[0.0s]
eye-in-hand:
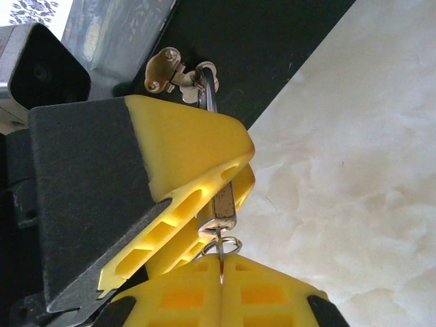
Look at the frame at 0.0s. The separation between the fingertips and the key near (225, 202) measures 0.9 in.
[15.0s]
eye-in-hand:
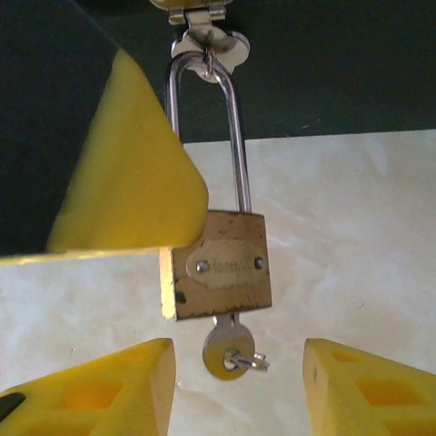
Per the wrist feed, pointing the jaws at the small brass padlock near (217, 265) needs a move up.
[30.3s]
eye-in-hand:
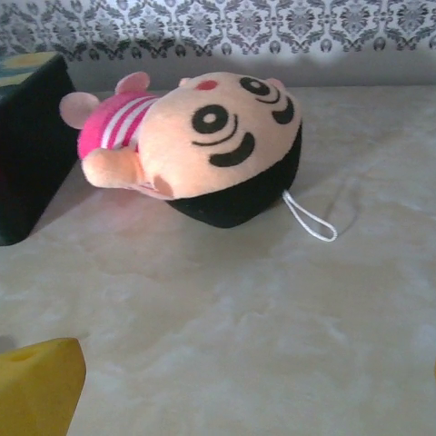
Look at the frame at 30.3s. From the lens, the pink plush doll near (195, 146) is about 7.9 in away.
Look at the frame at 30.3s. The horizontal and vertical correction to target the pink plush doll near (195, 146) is 1.5 in left and 0.8 in up.
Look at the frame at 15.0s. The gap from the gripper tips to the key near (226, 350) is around 0.4 in.
